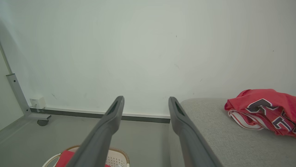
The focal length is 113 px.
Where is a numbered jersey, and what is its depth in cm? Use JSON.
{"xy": [264, 109], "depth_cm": 25.6}
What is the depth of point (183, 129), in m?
0.075
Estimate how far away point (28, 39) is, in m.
0.693
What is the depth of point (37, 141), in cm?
67.9
